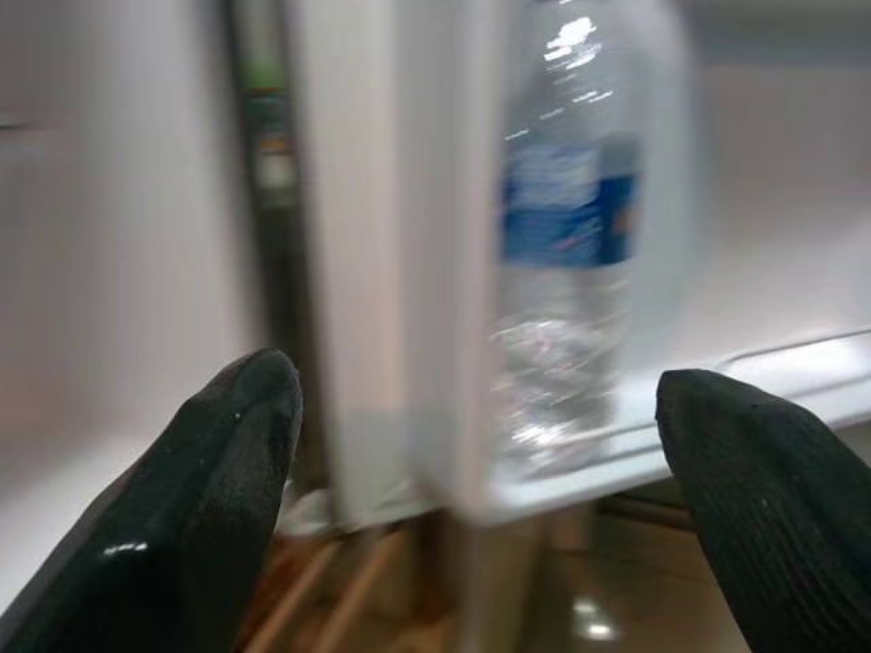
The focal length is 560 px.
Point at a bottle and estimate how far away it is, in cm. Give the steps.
Pixel: (564, 210)
Endpoints: (502, 236), (629, 243)
Span in pixels = √((629 - 502)² + (243 - 236)²) = 127 px
Physical span ≈ 4.8 cm
Depth = focal length · physical span / span in pixels = 560 · 4.8 / 127 = 21.2 cm
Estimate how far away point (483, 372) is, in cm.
22.2
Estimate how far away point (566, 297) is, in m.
0.228
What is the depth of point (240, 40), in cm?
20.8
